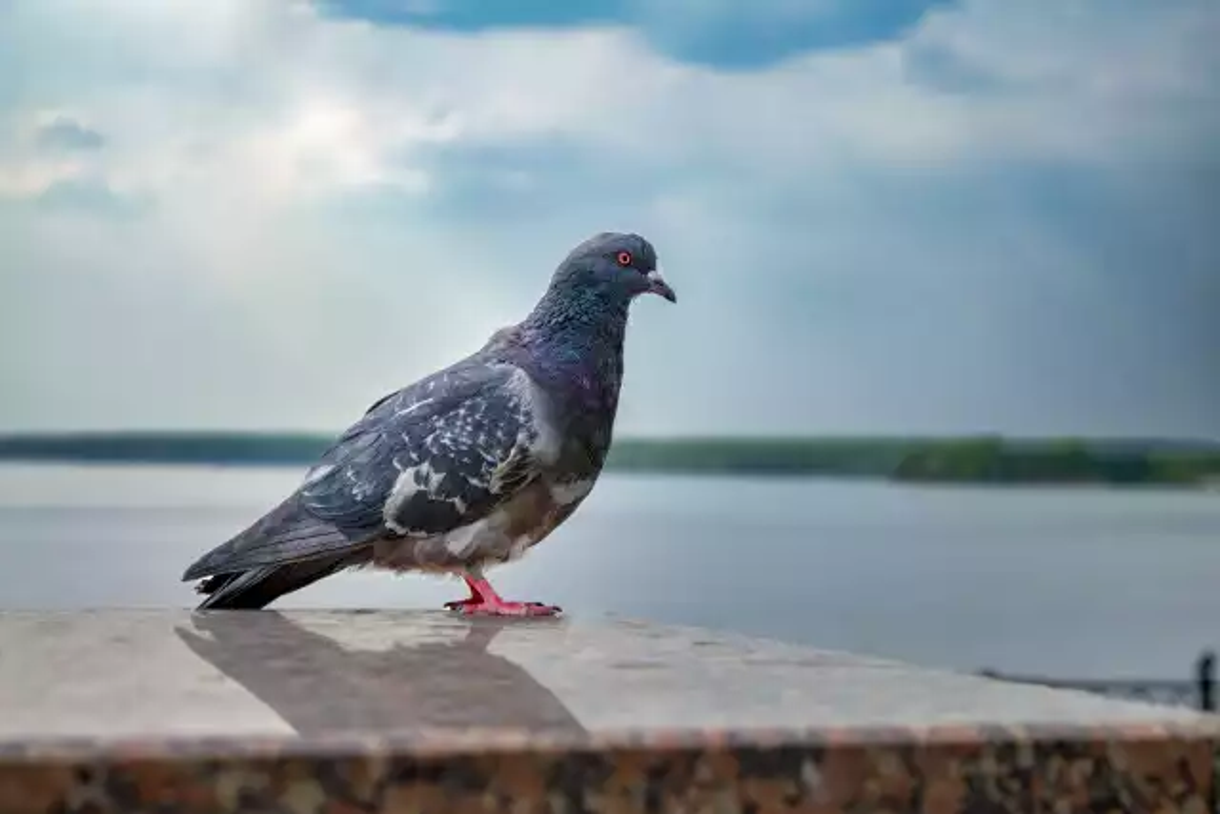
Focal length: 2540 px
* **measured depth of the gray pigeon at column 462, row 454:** 1.34 m.
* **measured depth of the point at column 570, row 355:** 1.37 m.
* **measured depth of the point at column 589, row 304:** 1.38 m.
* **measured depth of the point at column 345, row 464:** 1.36 m.
